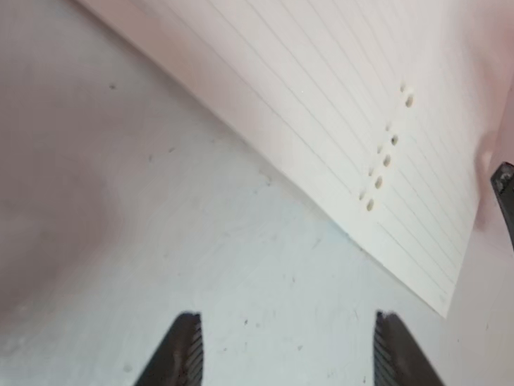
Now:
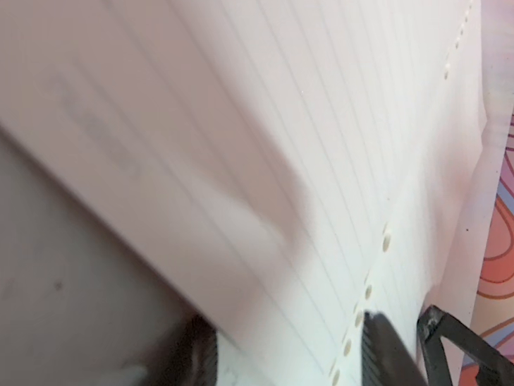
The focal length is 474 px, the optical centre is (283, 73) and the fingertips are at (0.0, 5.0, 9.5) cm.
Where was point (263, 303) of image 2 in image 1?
[272, 117]
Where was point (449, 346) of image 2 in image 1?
out of view
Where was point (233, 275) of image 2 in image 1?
[245, 95]
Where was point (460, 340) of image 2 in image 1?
out of view
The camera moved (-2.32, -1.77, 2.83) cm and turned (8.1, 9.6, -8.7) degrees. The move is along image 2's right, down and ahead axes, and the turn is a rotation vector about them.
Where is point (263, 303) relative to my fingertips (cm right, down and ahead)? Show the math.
In image 1: (272, 117)
Lens distortion: small, but non-square pixels can throw off triangulation
Estimated depth ≈ 10.9 cm
Right of the camera ≈ -0.5 cm
Down from the camera ≈ 4.9 cm
From the fingertips = (right, down, depth) − fingertips = (-0.5, 4.9, 10.9) − (0.0, 5.0, 9.5) = (-0.5, -0.1, 1.4) cm
Would closing now pinch that exact spot? maybe
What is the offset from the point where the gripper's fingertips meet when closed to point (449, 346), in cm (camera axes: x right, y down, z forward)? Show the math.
In image 1: out of view, so can't triangulate
Estimated depth ≈ 29.1 cm
Right of the camera ≈ 10.2 cm
Down from the camera ≈ 15.7 cm
From the fingertips = (right, down, depth) − fingertips = (10.2, 15.7, 29.1) − (0.0, 5.0, 9.5) = (10.2, 10.7, 19.6) cm
Would closing now pinch that exact spot? no
